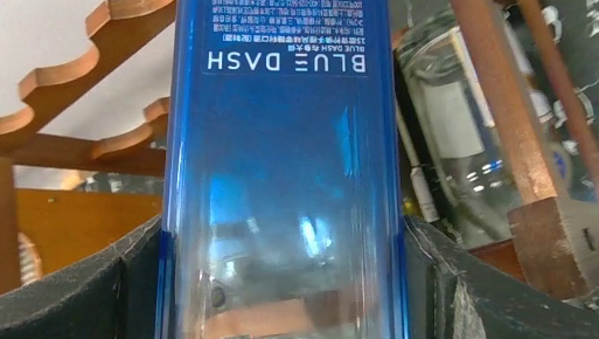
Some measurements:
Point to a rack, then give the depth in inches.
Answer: column 474, row 32, 7 inches
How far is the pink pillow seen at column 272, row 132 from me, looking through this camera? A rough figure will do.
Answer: I don't see a pink pillow.
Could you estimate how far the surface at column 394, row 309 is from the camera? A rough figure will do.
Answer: Estimated at 5 inches.
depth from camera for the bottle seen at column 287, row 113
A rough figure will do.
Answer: That's 5 inches.
